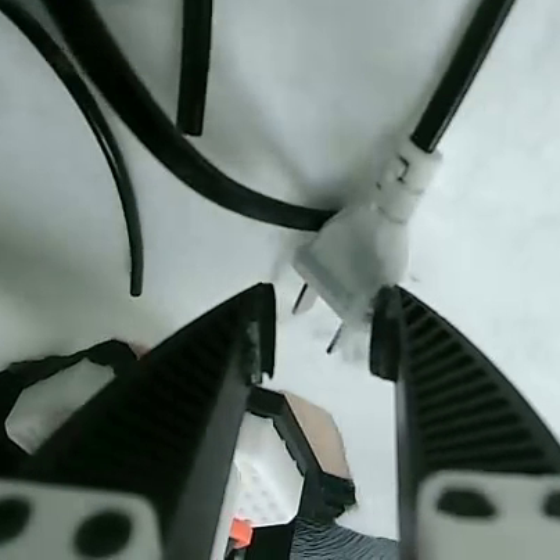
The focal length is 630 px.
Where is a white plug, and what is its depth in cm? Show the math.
Pixel: (356, 255)
Opposite edges: (326, 225), (406, 263)
Size in the image = √((406 - 326)² + (263 - 225)²) = 89 px
Real size ≈ 1.8 cm
Distance from the camera = focal length · real size / size in the image = 630 · 1.8 / 89 = 12.7 cm
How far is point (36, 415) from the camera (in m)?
0.201
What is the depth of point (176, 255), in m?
0.156
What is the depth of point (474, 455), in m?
0.087
